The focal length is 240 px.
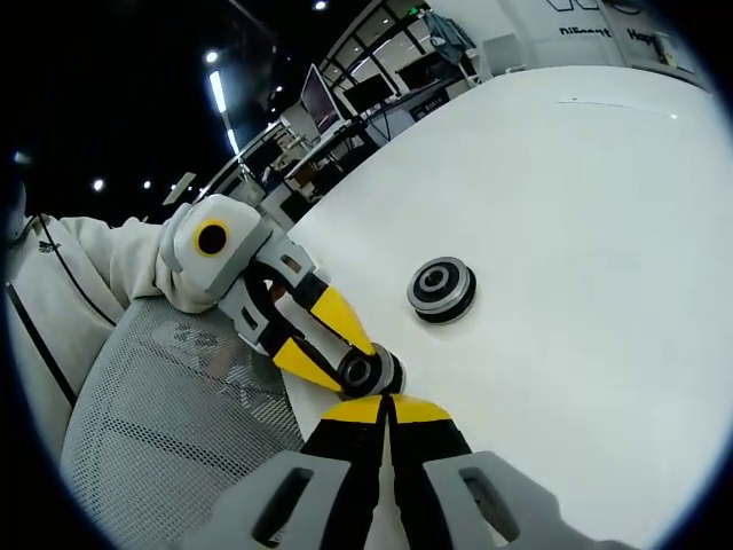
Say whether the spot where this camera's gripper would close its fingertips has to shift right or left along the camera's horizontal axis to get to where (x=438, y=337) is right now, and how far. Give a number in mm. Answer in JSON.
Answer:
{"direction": "right", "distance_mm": 33}

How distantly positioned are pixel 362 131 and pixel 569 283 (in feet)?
2.87

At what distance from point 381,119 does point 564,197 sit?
216.2cm

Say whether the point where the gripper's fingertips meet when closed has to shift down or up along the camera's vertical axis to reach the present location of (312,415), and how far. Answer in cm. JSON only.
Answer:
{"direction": "down", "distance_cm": 3.8}

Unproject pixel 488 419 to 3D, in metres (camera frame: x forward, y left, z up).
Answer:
(0.092, -0.052, -0.065)

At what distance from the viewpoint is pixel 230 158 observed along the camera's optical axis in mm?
4498

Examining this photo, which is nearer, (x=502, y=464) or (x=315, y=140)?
(x=502, y=464)

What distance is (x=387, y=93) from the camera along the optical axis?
2201 mm

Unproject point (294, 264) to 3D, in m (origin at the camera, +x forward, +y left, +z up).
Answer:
(0.170, 0.060, 0.013)

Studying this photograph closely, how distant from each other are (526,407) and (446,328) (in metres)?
0.07

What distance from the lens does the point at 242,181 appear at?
15.536 feet

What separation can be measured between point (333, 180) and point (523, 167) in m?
3.72

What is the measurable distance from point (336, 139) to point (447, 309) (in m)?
0.74

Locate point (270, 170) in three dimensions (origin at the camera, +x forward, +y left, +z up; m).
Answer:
(3.346, 1.713, 1.791)

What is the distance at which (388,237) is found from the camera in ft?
0.83

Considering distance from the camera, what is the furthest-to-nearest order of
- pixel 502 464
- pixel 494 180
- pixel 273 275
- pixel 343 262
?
1. pixel 343 262
2. pixel 494 180
3. pixel 273 275
4. pixel 502 464

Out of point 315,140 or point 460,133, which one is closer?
point 460,133

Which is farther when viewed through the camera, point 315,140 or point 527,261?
point 315,140

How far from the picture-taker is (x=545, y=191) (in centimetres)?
15.7

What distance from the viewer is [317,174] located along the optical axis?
349.3 cm

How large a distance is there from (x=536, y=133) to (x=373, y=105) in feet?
8.84

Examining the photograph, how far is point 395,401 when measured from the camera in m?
0.10

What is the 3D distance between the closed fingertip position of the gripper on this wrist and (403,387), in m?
0.01

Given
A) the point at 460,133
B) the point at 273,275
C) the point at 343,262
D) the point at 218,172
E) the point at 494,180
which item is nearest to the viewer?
the point at 273,275

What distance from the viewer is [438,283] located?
146 millimetres

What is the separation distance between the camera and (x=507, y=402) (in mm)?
92

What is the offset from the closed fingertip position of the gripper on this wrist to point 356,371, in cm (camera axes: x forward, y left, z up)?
(1.1, 1.6, 0.8)
